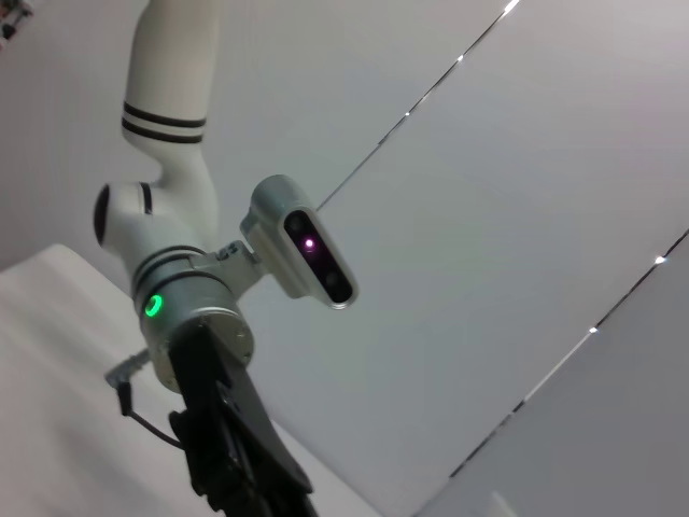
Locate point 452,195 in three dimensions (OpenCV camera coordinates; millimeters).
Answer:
(134, -86, 866)

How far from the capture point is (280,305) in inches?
33.81

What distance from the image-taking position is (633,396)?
0.780 metres

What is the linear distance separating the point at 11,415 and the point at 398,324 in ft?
1.792

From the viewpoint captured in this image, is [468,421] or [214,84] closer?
[214,84]

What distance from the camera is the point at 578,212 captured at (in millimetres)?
895

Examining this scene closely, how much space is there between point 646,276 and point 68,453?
0.780 metres

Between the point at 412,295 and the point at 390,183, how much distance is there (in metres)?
0.155

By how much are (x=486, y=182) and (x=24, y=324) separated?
0.579m

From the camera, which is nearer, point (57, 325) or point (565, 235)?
point (57, 325)

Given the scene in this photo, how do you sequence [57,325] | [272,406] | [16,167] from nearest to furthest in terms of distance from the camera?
[57,325], [16,167], [272,406]

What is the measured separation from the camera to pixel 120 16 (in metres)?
0.767

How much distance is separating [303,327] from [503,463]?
1.052ft

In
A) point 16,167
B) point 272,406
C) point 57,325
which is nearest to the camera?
point 57,325

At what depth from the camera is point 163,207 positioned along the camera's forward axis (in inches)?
18.20

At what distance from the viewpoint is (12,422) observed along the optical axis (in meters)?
0.411

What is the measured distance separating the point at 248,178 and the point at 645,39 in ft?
1.817

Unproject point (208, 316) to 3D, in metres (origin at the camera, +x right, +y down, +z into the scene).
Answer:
(-0.081, 0.032, 0.367)

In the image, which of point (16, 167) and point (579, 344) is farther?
point (579, 344)

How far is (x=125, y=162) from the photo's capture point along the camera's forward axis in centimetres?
79.7

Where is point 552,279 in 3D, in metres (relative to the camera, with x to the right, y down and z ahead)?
(0.278, 0.027, 0.906)

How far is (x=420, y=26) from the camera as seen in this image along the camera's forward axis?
2.703ft

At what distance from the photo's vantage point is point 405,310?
88.3 cm
